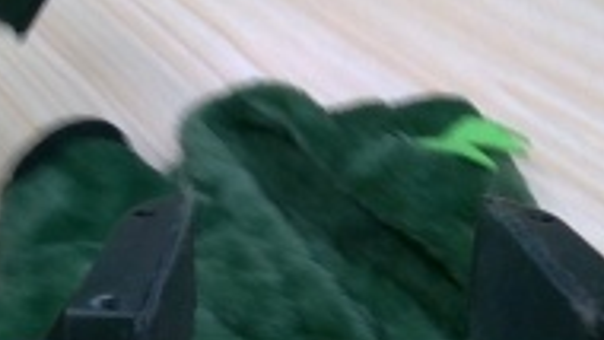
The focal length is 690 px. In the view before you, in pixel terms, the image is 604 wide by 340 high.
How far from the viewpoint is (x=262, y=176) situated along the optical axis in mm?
196

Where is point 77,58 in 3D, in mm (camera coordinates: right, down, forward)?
(-89, -44, 272)

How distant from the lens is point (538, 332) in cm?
7.9

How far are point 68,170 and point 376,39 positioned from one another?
138 mm

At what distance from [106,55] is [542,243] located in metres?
0.224

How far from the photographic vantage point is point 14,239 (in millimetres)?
183

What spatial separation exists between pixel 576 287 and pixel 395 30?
0.215 m

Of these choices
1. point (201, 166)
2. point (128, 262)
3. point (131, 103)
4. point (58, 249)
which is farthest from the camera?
point (131, 103)

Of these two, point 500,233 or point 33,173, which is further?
point 33,173

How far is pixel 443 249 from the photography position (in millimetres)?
173

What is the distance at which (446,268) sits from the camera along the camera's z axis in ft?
0.568

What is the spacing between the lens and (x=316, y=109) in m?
0.206

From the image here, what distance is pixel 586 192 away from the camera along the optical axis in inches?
8.95

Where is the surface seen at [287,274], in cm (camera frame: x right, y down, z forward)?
(-0.4, 2.5, 16.6)

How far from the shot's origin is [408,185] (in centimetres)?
17.9

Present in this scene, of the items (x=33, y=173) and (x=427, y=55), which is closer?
(x=33, y=173)

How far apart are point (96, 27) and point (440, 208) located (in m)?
0.176

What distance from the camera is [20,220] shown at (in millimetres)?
185

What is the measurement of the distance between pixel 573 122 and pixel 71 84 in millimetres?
185

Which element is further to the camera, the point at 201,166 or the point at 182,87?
the point at 182,87

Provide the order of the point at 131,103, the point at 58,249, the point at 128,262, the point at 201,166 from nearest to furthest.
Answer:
the point at 128,262
the point at 58,249
the point at 201,166
the point at 131,103

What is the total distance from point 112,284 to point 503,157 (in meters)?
0.149

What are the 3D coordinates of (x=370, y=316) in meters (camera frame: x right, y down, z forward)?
(0.017, 0.036, 0.170)
